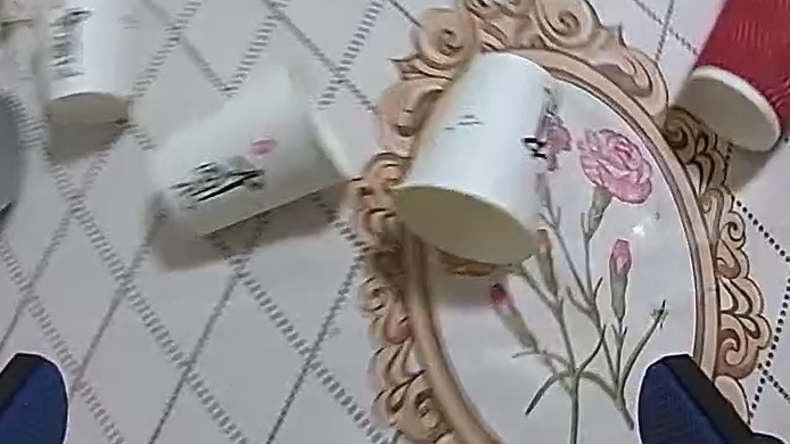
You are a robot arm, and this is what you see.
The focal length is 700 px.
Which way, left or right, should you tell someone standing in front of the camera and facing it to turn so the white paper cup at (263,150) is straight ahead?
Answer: right
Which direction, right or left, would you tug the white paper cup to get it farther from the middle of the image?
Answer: left
